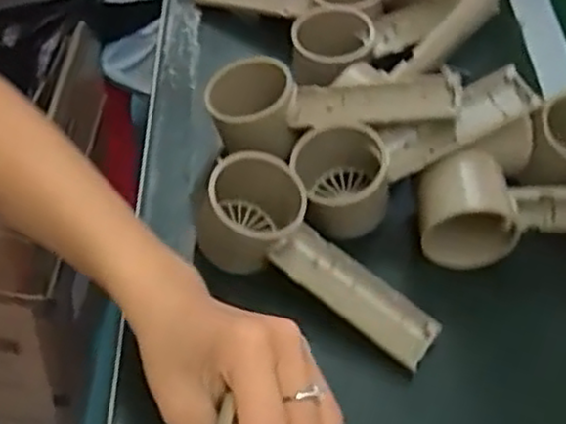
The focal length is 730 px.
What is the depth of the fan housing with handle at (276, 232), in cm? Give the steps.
Opposite edges: (200, 197), (440, 327)
Physical size ≈ 16.1 cm
Size in pixels = sqrt((440 - 200)^2 + (327 - 197)^2) = 273 px
Distance = focal length * physical size / size in pixels = 730 * 16.1 / 273 = 43.1 cm
